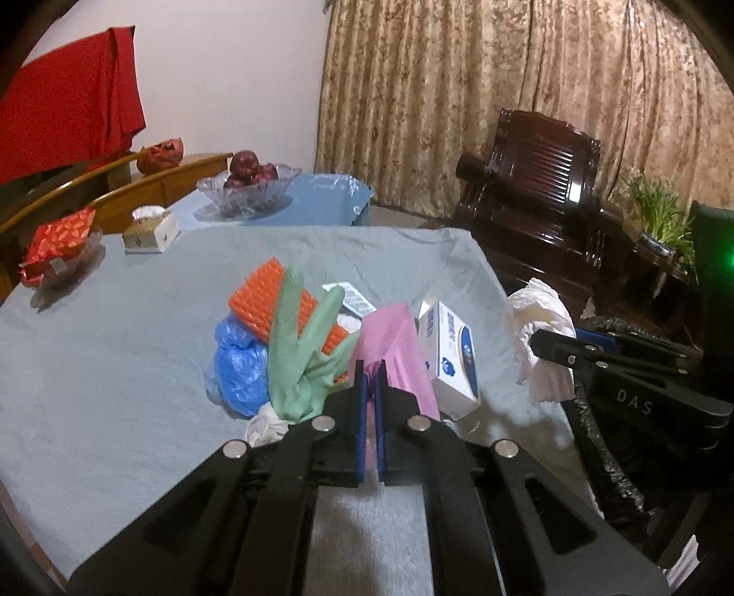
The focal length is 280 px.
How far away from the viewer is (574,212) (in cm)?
128.4

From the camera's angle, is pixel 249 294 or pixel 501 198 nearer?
pixel 249 294

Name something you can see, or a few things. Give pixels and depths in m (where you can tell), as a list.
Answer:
- tissue box (149, 231): 0.410 m
- dish (60, 247)
- orange ridged wrapper (271, 298): 0.223 m
- blue plastic bag (239, 361): 0.204 m
- green rubber glove (298, 358): 0.205 m
- dark wooden chair (542, 183): 1.374 m

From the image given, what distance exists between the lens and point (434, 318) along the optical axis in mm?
255

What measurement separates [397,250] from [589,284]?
109.9cm

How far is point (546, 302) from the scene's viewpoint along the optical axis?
163mm

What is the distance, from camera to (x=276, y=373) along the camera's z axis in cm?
19.6

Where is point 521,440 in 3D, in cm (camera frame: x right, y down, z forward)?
(13.5, 12.4, 20.2)

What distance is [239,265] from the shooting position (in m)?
0.405

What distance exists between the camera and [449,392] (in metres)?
0.203

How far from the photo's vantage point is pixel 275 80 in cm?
154.3

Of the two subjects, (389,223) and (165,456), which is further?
(389,223)

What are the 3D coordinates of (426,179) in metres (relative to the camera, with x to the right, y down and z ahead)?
(0.436, -0.936, 2.009)

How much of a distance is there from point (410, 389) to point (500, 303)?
0.804ft

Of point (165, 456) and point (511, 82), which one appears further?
point (511, 82)

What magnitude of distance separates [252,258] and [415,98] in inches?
78.83

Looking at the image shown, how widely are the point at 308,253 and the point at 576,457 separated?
1.452ft

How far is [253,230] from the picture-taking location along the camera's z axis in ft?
1.602
